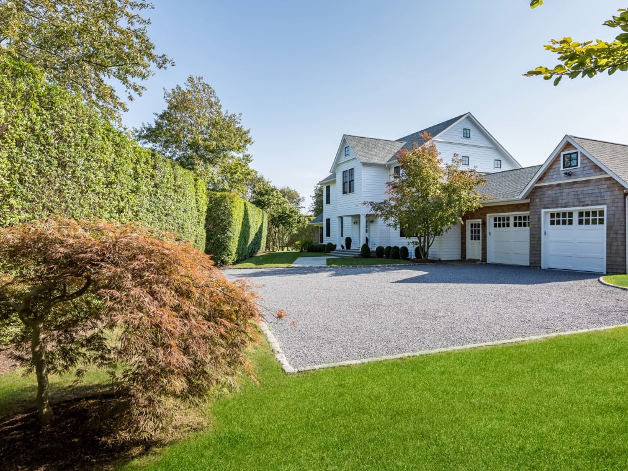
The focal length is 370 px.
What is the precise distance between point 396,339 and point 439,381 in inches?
69.0

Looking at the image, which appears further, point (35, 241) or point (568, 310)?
point (568, 310)

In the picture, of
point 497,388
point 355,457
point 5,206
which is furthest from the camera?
point 5,206

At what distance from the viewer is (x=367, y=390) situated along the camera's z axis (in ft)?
12.5

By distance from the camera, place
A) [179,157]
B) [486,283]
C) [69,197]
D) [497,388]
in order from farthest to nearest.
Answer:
[179,157]
[486,283]
[69,197]
[497,388]

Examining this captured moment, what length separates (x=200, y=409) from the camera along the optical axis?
3.03m

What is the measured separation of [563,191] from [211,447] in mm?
15892

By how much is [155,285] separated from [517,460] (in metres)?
2.92

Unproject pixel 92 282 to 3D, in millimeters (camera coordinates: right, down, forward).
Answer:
(-1680, 359, 2843)

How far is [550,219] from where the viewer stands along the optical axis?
1485 cm

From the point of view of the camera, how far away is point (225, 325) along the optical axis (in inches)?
118

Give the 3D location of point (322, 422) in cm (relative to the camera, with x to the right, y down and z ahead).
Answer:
(8, 163, 320)

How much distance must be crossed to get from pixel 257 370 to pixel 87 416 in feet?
5.68

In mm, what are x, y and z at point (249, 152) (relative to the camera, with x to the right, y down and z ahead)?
(-4882, -6304, 27914)

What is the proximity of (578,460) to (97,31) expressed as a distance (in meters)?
13.5

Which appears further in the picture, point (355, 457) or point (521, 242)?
point (521, 242)

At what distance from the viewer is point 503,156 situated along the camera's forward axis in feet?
75.6

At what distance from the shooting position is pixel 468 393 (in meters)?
3.67

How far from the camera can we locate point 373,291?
33.1ft

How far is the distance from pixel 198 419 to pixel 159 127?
1095 inches

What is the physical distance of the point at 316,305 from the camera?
854cm

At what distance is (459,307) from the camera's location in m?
7.90

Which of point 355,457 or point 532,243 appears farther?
point 532,243
